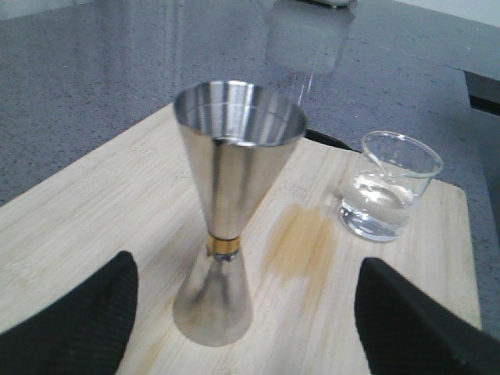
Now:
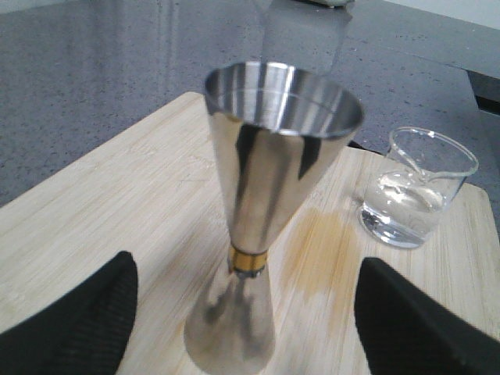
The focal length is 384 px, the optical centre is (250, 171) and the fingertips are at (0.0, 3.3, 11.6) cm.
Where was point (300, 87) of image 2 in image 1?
[258, 100]
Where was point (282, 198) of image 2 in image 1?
[246, 194]
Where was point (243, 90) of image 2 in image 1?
[209, 104]
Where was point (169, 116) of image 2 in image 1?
[168, 118]
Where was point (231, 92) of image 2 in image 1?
[199, 107]
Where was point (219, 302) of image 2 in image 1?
[201, 280]
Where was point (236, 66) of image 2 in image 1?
[201, 86]
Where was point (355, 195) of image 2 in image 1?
[337, 193]
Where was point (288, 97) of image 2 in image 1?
[249, 108]
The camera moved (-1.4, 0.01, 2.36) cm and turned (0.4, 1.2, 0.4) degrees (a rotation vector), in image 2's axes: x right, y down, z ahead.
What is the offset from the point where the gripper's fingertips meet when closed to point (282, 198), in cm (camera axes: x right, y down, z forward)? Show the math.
Same point in image 1: (246, 194)
Lens distortion: small
Without the rotation = (246, 194) rotated by (-0.4, -1.2, -0.4) degrees = (238, 197)
Disparity in x = 238 - 282 = -44 px
Pixels from centre = 238 - 250 = -12 px
Depth = (focal length × move right - pixels from centre × move ahead) / disparity = (384 × (-1.4) - (-12) × 2.36) / (-44) = (-537.6 - (-28.32)) / (-44) = -509.28 / (-44) = 11.6 cm
Right of the camera = (x - centre x) × depth / focal length = (282 - 250) × 11.6 / 384 = 1.0 cm
Down from the camera = (y - centre y) × depth / focal length = (198 - 171) × 11.6 / 384 = 0.8 cm
Offset = (right, down, depth) - fingertips = (1.0, 0.8, 11.6) - (0.0, 3.3, 11.6) = (1.0, -2.5, 0.0) cm
Between the fingers? no
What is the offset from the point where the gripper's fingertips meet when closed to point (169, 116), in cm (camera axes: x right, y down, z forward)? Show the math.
Same point in image 1: (168, 118)
Lens distortion: small
Without the rotation = (168, 118) rotated by (-0.4, -1.2, -0.4) degrees = (159, 121)
Disparity in x = 159 - 169 = -10 px
Pixels from centre = 159 - 250 = -91 px
Depth = (focal length × move right - pixels from centre × move ahead) / disparity = (384 × (-1.4) - (-91) × 2.36) / (-10) = (-537.6 - (-214.76)) / (-10) = -322.84 / (-10) = 32.3 cm
Right of the camera = (x - centre x) × depth / focal length = (169 - 250) × 32.3 / 384 = -6.8 cm
Down from the camera = (y - centre y) × depth / focal length = (116 - 171) × 32.3 / 384 = -4.6 cm
Offset = (right, down, depth) - fingertips = (-6.8, -4.6, 32.3) - (0.0, 3.3, 11.6) = (-6.8, -7.9, 20.7) cm
Between the fingers? no
